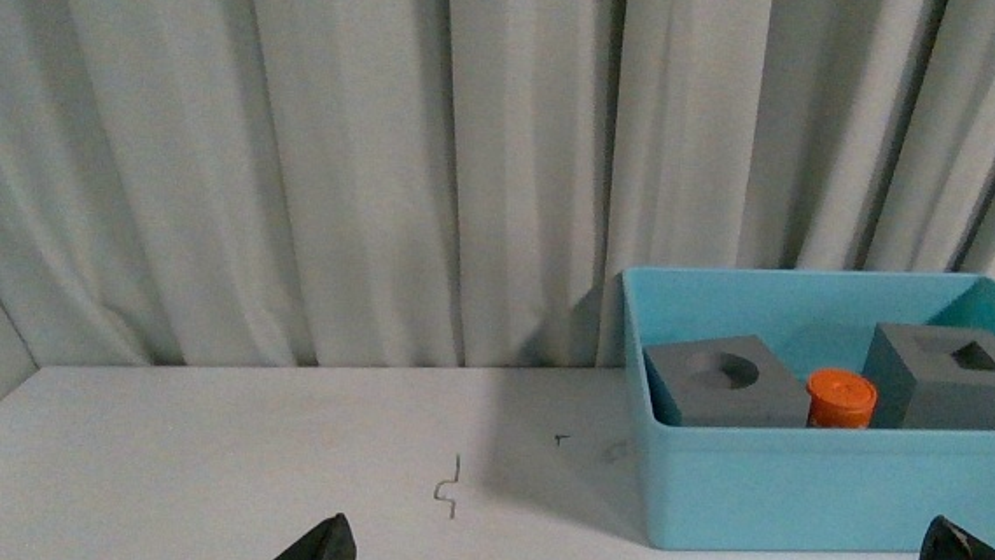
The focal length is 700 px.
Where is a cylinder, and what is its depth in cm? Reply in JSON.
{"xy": [840, 396], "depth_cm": 44.7}
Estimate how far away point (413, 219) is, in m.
0.561
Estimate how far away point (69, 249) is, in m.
0.569
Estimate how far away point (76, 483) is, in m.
0.502
